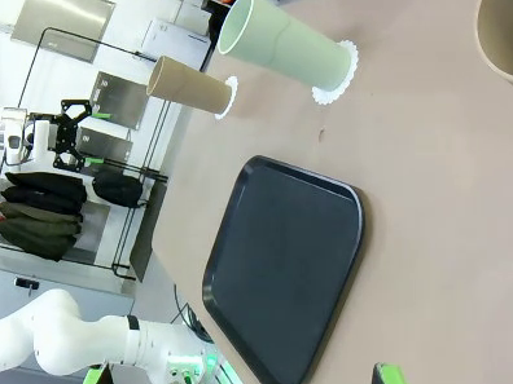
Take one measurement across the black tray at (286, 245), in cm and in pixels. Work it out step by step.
Physical size ~ 26.5 cm
Opposite edges: (245, 361), (313, 174)
Size in the image = sqrt((313 - 245)**2 + (361 - 174)**2) = 199 px
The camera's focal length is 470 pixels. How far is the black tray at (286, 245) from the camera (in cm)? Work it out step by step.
Distance from the camera = focal length * physical size / size in the image = 470 * 26.5 / 199 = 62.6 cm
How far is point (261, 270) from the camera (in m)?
0.66
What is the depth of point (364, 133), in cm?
51.8
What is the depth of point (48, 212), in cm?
392.8
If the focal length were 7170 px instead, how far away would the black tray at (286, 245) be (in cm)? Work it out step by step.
Distance from the camera = focal length * physical size / size in the image = 7170 * 26.5 / 199 = 954.8 cm
